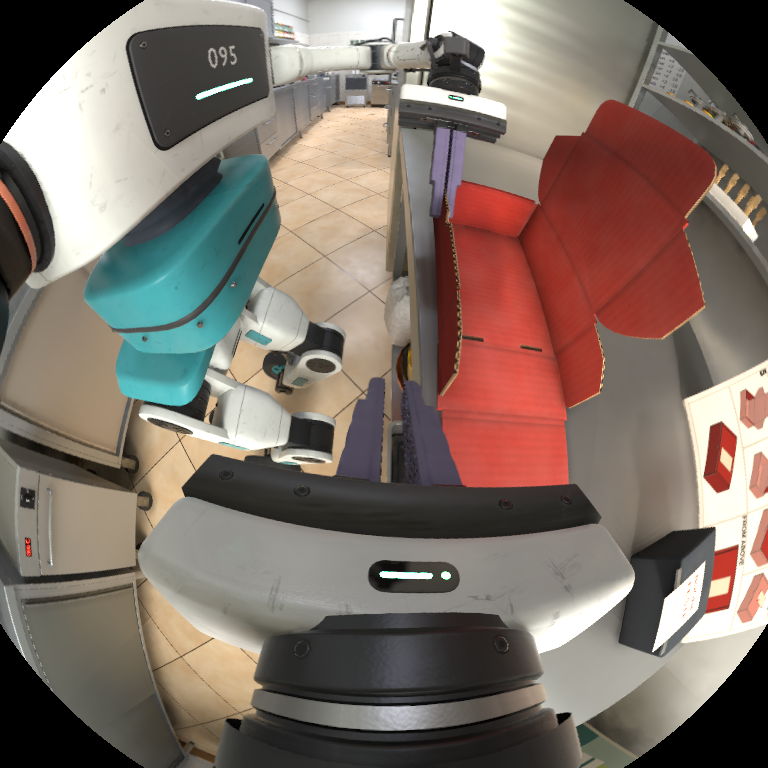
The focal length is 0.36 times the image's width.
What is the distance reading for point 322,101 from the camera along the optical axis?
8.899 feet

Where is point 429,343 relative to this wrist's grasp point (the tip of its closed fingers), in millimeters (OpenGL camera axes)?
(36, 45, -43)

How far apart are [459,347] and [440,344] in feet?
0.183

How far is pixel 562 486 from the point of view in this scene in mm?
77

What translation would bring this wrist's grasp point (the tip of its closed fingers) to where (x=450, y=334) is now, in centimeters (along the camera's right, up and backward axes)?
(4.4, 4.5, 0.7)

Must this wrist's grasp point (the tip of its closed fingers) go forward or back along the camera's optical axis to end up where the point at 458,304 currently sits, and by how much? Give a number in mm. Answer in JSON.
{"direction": "back", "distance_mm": 21}

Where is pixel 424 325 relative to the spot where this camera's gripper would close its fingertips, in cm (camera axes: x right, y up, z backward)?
(3.2, 6.4, -5.1)

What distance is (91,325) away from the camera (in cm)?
60.8

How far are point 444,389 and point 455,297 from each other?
0.071 metres

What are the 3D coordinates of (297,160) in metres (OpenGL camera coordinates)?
(-0.920, 2.377, -2.114)

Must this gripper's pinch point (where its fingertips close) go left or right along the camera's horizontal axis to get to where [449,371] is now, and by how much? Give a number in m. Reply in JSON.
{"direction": "right", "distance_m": 0.041}

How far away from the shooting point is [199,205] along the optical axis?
0.190m

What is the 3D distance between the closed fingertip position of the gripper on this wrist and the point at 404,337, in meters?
0.726

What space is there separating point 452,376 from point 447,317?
0.058 meters

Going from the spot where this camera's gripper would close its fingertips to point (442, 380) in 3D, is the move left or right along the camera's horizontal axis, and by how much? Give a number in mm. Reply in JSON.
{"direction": "right", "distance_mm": 40}

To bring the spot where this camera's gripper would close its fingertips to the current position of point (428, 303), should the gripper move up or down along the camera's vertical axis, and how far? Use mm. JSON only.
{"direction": "up", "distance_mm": 90}

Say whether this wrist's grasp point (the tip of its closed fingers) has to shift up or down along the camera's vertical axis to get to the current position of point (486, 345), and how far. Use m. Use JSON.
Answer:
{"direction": "up", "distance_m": 0.045}

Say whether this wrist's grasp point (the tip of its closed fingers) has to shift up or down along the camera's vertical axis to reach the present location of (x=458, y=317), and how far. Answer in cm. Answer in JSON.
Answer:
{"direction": "up", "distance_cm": 5.4}

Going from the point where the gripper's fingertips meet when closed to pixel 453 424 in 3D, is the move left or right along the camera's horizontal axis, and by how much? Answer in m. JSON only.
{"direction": "right", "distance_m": 0.050}

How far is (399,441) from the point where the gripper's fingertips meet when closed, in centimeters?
62.1
